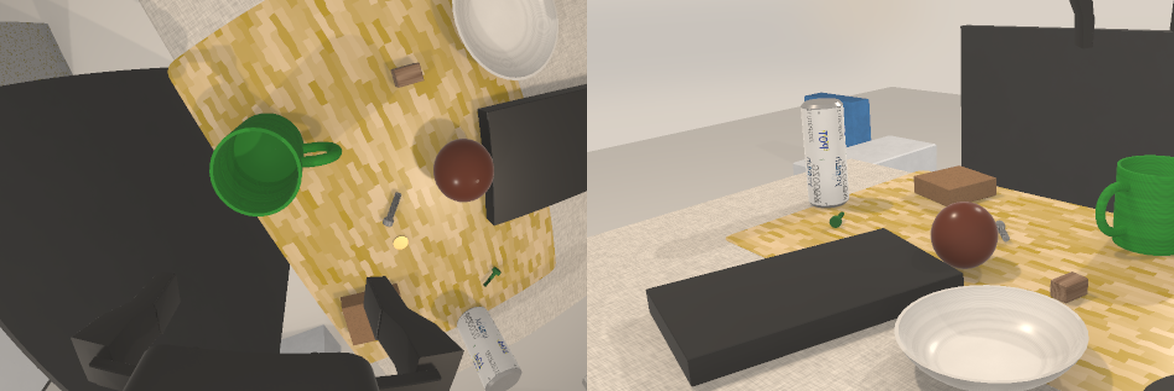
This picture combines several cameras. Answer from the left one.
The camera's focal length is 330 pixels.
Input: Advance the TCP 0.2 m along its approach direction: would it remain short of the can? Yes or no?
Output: No.
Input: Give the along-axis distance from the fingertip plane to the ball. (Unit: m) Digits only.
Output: 0.135
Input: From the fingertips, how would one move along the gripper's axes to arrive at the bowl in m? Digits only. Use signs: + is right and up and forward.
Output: [0.249, 0.209, 0.164]
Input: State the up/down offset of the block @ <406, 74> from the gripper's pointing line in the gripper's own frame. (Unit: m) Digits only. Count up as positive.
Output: 0.128
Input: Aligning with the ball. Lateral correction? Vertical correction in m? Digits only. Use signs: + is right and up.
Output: [0.174, 0.039]
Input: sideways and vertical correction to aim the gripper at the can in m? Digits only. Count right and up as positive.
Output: [0.266, -0.197]
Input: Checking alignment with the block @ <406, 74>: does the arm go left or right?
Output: right
